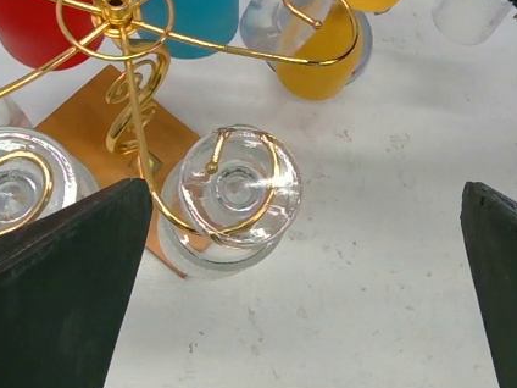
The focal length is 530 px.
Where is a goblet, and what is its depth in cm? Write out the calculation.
Pixel: (229, 193)
Opposite edges: (180, 162), (275, 246)
Size in pixels = sqrt((275 - 180)**2 + (246 - 162)**2) = 127 px
Physical size ~ 6.1 cm
Depth = focal length * physical size / size in pixels = 530 * 6.1 / 127 = 25.5 cm
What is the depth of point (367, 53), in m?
0.674
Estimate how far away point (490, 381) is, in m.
0.577
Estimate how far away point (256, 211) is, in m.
0.237
